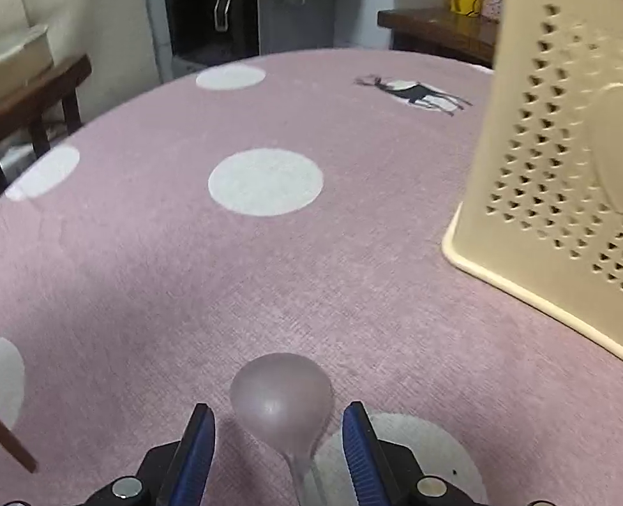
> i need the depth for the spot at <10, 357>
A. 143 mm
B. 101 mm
A
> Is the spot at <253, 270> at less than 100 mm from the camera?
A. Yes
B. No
B
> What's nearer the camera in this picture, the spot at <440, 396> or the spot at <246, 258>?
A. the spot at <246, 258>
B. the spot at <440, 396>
B
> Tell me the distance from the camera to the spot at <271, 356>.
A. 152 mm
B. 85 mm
A
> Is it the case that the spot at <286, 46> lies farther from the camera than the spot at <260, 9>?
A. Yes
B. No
A
